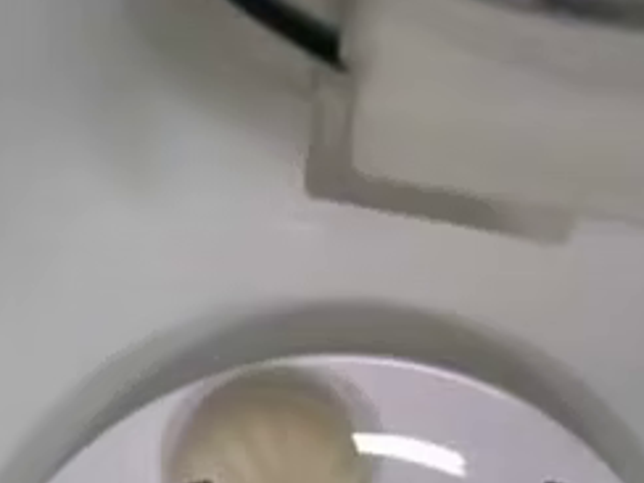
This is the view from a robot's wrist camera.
measured depth of the spot at x=463, y=130: 180 millimeters
measured depth of the spot at x=508, y=381: 372 millimeters
measured depth of the spot at x=447, y=93: 179 millimeters
measured depth of the spot at x=526, y=75: 180 millimeters
measured depth of the spot at x=547, y=410: 372 millimeters
measured depth of the spot at x=341, y=389: 342 millimeters
